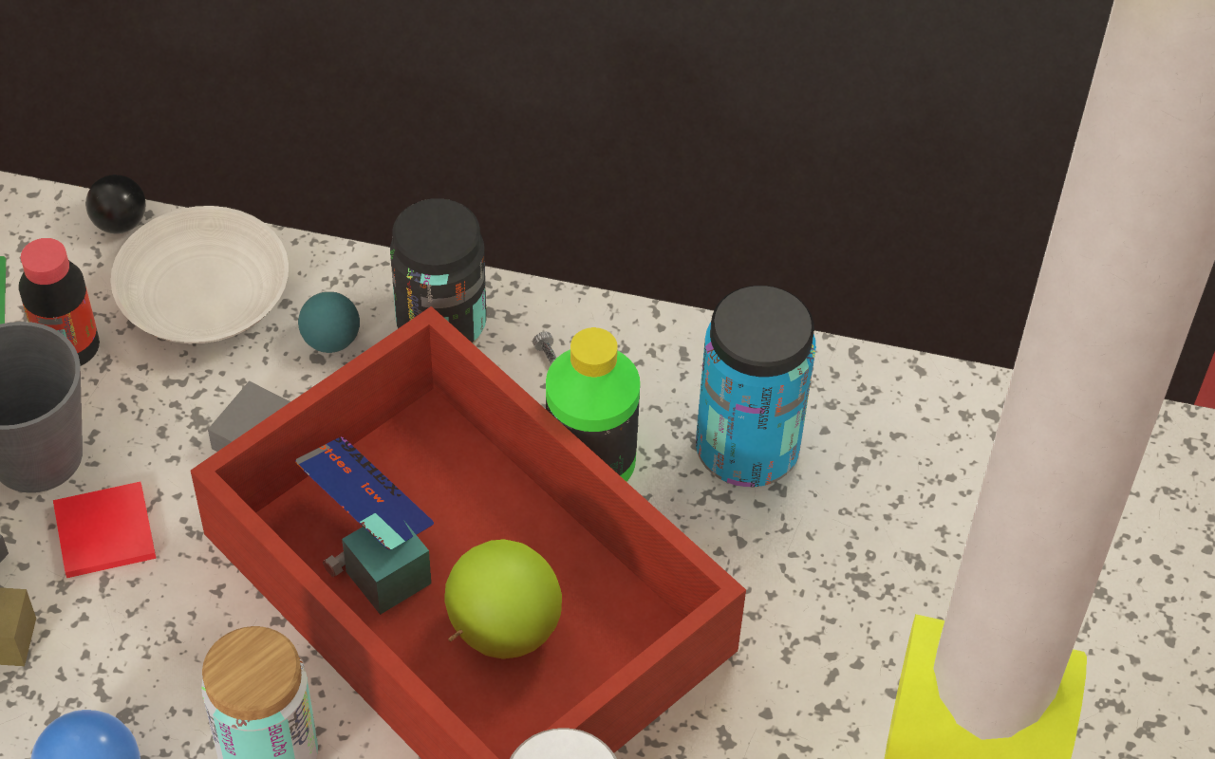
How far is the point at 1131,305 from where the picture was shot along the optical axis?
0.895 meters

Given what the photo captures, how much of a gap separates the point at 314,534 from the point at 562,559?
0.541 ft

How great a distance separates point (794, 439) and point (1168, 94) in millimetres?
717

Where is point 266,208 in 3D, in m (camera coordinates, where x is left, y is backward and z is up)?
(0.306, -2.038, 0.154)

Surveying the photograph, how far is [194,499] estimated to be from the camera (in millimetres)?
1518

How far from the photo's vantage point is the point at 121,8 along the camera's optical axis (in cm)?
187.3

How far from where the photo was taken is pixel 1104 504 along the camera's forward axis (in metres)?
1.010

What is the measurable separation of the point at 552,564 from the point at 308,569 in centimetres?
17.4

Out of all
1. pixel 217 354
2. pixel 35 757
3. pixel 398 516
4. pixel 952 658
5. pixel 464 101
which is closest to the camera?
pixel 952 658

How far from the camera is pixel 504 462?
1.538m

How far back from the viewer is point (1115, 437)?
966 mm

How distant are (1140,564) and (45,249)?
29.87 inches

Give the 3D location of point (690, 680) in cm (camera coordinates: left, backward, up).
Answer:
(-5.2, -142.9, -19.0)

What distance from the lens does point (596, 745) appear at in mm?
1278

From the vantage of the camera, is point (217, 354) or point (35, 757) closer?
point (35, 757)

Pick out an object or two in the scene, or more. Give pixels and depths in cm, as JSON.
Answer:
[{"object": "bottle", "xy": [58, 295], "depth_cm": 152.3}, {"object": "card", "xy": [364, 492], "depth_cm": 146.1}]

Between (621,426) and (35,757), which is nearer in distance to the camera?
(35,757)

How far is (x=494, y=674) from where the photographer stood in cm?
144.0
